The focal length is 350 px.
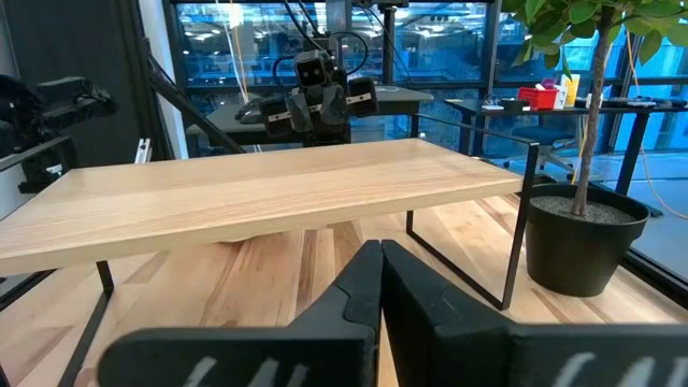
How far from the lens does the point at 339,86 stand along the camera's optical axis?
557 mm

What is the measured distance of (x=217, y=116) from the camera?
123.3 centimetres

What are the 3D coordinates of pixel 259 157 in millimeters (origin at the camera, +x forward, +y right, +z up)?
(376, -98, 39)

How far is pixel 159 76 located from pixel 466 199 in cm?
63.1

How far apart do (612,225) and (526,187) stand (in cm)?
10.4

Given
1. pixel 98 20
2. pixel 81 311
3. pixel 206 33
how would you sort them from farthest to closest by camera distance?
pixel 206 33, pixel 98 20, pixel 81 311

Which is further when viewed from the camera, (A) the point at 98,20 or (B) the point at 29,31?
(A) the point at 98,20

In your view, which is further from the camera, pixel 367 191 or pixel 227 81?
pixel 227 81

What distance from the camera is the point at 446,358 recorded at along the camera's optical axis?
2.13 inches

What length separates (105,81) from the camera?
8.995ft

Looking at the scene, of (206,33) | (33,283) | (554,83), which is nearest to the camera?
(33,283)

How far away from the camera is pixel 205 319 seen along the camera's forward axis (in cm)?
35.6

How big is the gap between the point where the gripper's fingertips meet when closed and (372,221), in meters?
0.471

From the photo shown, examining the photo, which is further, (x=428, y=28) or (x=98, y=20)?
(x=428, y=28)

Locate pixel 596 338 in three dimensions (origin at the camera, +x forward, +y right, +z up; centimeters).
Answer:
(3.4, 2.5, -1.4)

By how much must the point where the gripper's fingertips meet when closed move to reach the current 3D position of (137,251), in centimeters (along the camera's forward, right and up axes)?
(10.5, -14.3, -1.7)

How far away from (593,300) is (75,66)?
3378mm

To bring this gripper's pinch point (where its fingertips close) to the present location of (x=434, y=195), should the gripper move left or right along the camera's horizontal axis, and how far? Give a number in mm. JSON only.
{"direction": "right", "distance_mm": 58}

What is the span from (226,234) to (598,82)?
378 millimetres

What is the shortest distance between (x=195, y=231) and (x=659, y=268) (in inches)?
19.56

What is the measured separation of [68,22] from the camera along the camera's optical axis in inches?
99.78

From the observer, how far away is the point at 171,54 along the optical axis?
331.9 cm

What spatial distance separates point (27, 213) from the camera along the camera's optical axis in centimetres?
25.0

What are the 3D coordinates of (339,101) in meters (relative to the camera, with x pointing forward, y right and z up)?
(0.549, -0.017, 0.145)

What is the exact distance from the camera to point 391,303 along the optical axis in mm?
87

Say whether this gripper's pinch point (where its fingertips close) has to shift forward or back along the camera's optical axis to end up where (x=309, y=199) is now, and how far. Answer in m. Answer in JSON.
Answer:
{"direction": "forward", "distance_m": 0.158}

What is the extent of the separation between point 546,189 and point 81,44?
10.973ft
